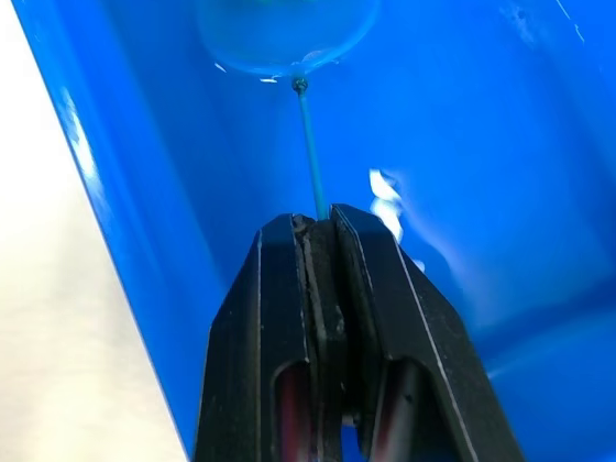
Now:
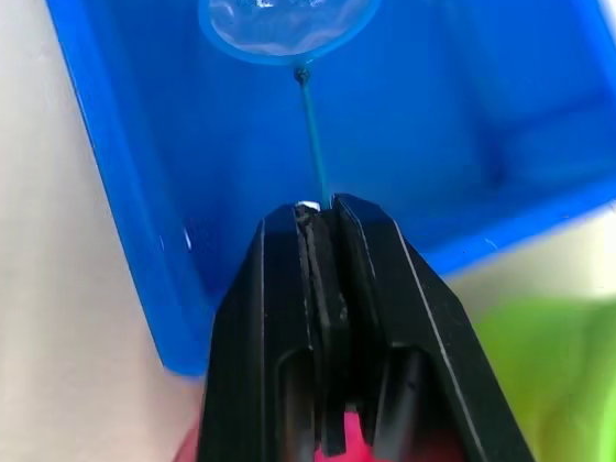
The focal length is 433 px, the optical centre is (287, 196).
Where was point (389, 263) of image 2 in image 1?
on the gripper
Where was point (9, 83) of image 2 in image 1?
[79, 230]
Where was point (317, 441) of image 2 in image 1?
on the gripper
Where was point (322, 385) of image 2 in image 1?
on the gripper
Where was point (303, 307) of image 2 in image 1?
on the gripper
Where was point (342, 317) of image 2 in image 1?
on the gripper
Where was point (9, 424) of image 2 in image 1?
out of view
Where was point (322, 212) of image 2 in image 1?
on the gripper
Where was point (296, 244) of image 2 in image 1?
on the gripper
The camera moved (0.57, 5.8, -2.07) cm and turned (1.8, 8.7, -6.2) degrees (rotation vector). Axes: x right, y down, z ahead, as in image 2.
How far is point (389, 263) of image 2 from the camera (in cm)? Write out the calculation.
Match in image 1: it moves with the camera, so can't triangulate
Estimated depth ≈ 6.4 cm
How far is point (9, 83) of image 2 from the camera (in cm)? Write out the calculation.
Match in image 1: (79, 230)
Lens distortion: small
Without the rotation = (79, 230) rotated by (-1.8, -8.7, 6.2) degrees = (-13, 219)
Shift in y = 219 - 83 = 136 px
Pixels from centre = 219 - 196 = 23 px
Depth = (focal length * move down - pixels from centre * move ahead) / shift = (433 * 5.8 - 23 * (-2.07)) / 136 = (2511.4 - (-47.61)) / 136 = 2559.01 / 136 = 18.8 cm
